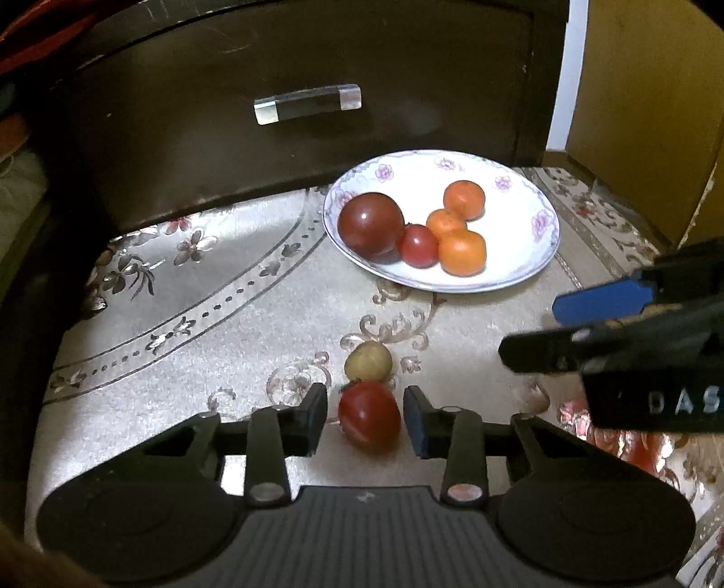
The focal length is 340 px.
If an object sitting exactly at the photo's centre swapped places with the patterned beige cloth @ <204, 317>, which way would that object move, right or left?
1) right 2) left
2) left
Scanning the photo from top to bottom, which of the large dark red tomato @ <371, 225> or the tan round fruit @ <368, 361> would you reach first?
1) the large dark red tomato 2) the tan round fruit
1) the large dark red tomato
